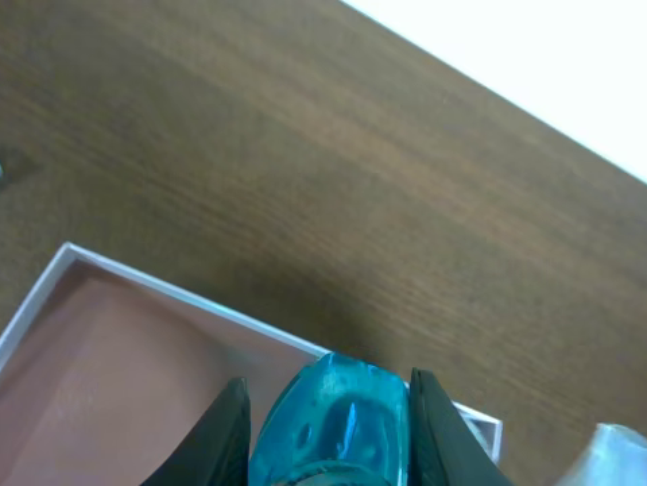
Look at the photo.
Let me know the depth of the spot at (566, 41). About 340 mm.
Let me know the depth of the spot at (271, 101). About 328 mm.
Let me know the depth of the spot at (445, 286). About 313 mm.
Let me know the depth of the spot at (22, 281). About 236 mm.
